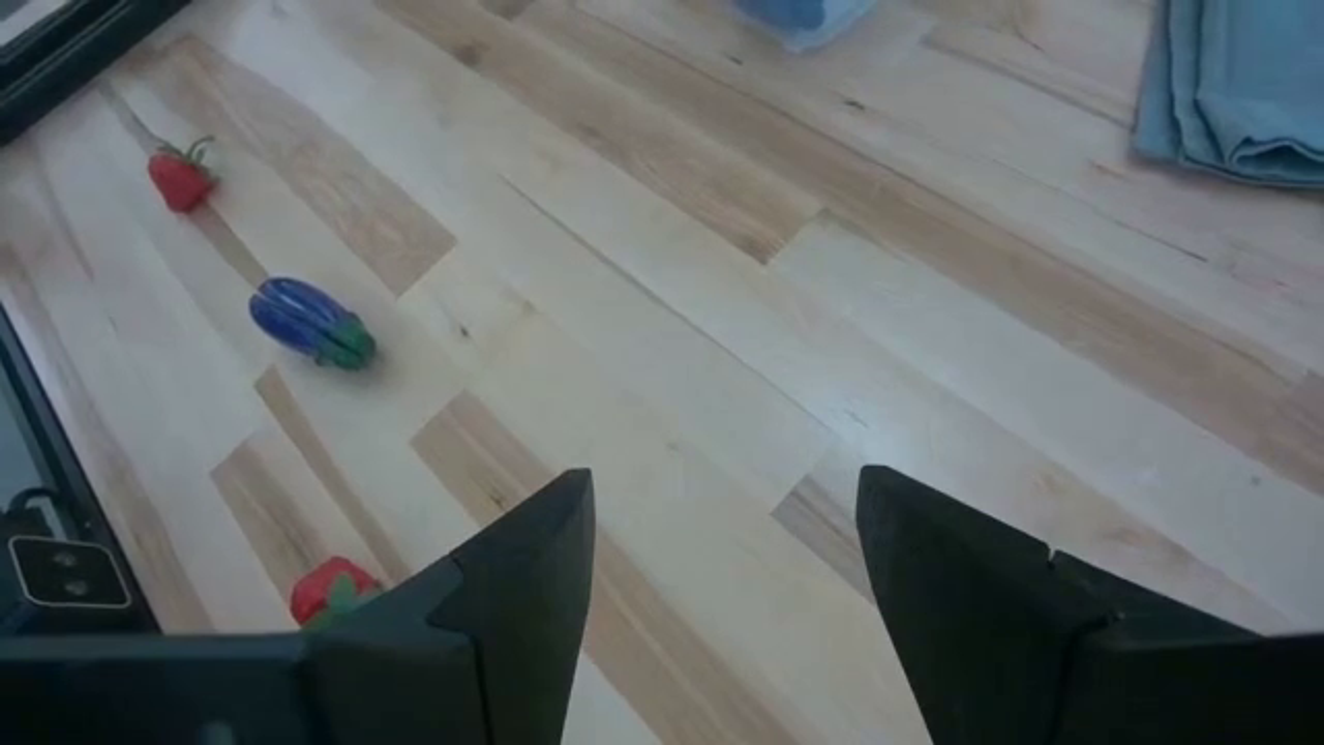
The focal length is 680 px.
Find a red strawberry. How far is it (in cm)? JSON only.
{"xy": [181, 176], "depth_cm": 42.1}
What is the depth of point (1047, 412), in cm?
26.5
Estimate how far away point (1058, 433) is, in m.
0.260
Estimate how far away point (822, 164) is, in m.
0.339
